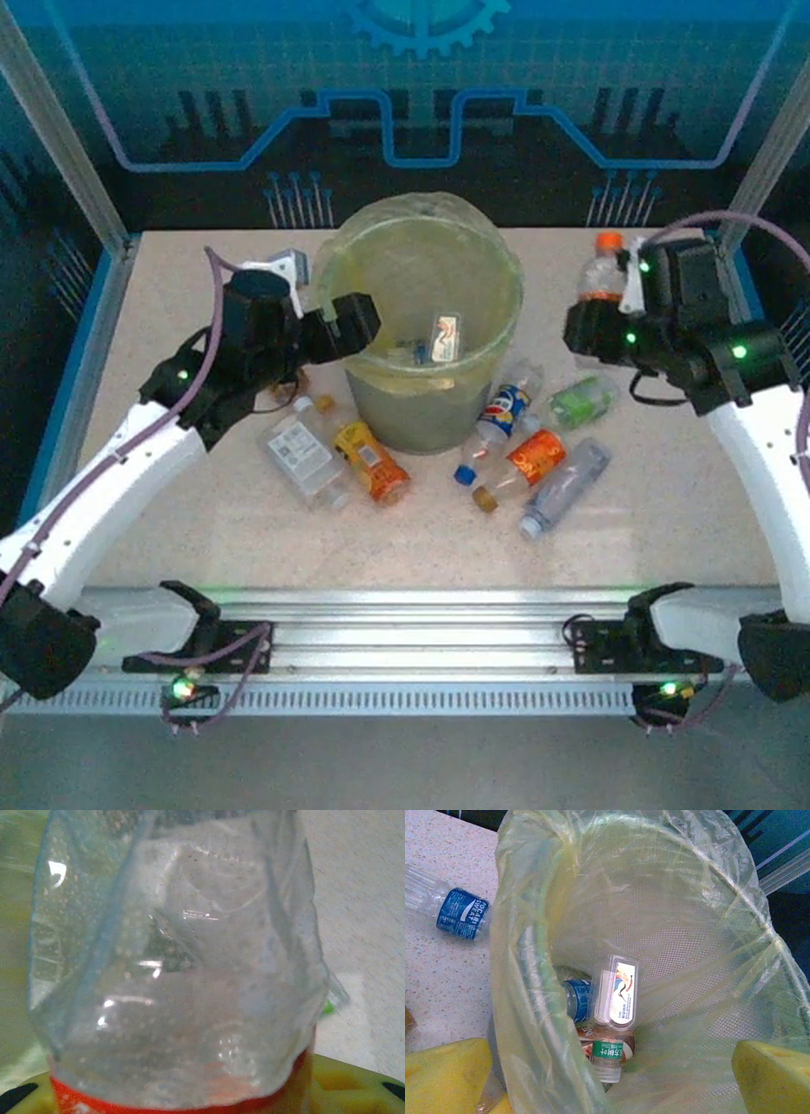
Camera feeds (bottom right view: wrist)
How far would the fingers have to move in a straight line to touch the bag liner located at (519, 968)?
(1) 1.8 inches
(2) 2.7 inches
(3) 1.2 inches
1
